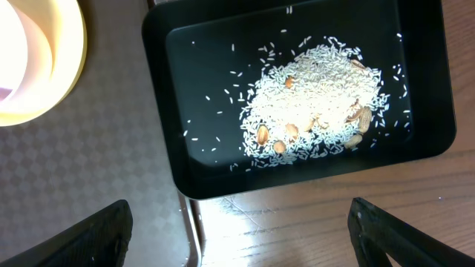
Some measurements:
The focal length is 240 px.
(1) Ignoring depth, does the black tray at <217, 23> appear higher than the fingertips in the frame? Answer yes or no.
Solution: Yes.
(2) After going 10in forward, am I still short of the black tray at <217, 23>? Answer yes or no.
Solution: No.
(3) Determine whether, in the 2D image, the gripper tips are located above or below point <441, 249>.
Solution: Above.
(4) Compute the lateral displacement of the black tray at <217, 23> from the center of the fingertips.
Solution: Left: 0.02m.
